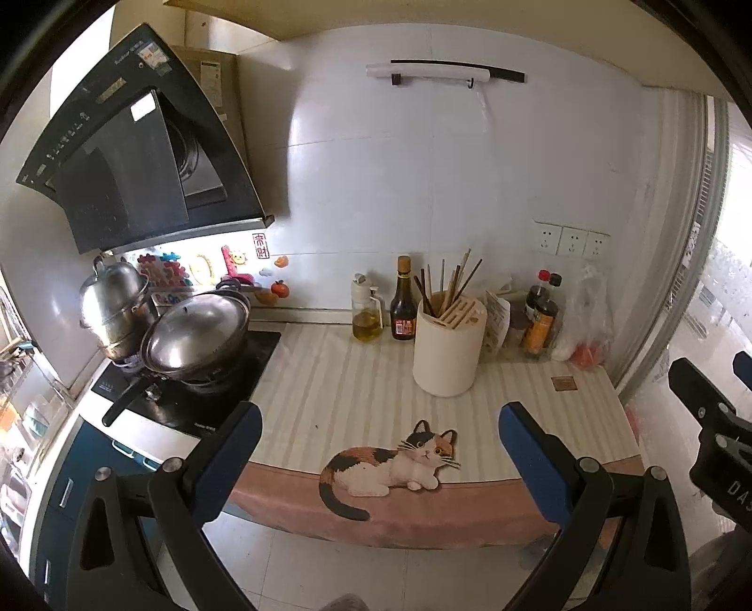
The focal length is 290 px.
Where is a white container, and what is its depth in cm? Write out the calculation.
Pixel: (445, 364)
Edges: (415, 344), (480, 350)
Apparent size = sqrt((480 - 415)^2 + (350 - 344)^2) = 65 px
Physical size: about 13.8 cm
Distance = focal length * physical size / apparent size = 290 * 13.8 / 65 = 61.6 cm
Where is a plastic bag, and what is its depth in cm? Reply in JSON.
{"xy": [586, 338], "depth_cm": 62.4}
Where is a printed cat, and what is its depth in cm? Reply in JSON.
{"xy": [366, 472], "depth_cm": 49.7}
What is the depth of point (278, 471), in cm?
49.0
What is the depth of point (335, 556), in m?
0.87
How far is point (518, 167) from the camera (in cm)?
53.8
